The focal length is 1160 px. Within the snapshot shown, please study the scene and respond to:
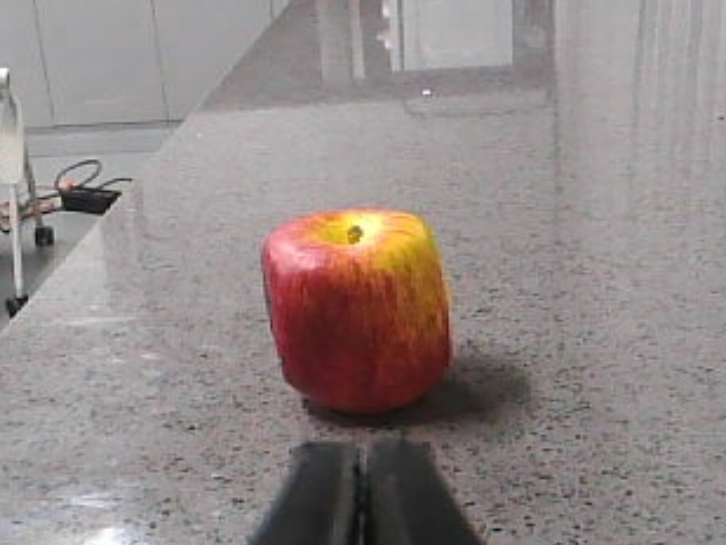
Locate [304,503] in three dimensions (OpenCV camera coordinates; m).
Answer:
(-0.005, 0.021, 0.105)

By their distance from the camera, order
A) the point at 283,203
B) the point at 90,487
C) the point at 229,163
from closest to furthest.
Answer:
the point at 90,487
the point at 283,203
the point at 229,163

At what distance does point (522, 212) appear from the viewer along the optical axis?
0.624 metres

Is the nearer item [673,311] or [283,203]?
[673,311]

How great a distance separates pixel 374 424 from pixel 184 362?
9.9 centimetres

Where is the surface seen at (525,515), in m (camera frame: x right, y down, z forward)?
(0.048, 0.073, 0.351)

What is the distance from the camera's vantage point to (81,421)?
42.9cm

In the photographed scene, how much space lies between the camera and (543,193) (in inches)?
25.66

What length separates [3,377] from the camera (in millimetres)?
471

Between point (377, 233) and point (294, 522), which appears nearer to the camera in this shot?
point (294, 522)

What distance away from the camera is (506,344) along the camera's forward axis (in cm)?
46.8

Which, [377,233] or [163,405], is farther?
[163,405]

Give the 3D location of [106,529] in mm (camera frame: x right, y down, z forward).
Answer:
(-78, 79, 360)

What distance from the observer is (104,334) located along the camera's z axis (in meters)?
0.506

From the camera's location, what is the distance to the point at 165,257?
59.7 cm

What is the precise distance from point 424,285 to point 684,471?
0.104 m

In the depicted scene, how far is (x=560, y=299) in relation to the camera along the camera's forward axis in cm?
50.7

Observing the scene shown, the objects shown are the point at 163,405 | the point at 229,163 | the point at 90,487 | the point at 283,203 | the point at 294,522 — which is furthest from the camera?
the point at 229,163

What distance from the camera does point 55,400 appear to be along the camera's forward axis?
447 mm

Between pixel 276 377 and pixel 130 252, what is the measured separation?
0.188m

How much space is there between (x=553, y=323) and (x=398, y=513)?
38.8cm

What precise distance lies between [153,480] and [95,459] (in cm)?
2.9

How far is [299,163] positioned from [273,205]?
9.1 centimetres
